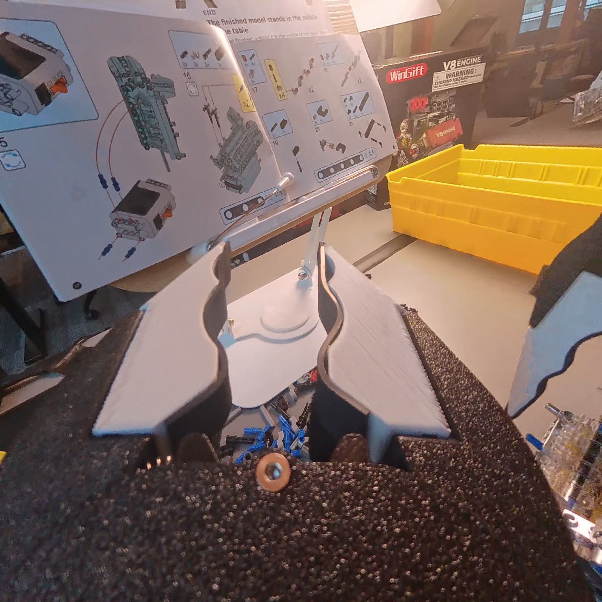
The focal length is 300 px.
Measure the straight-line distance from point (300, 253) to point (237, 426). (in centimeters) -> Approximately 31.8 cm
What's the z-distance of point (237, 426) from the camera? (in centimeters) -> Approximately 28.1 cm
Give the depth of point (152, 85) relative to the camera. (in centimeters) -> Approximately 15.9 cm
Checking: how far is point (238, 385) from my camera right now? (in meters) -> Approximately 0.311 m
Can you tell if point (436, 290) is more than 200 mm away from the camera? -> Yes
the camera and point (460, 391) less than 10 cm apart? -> Yes
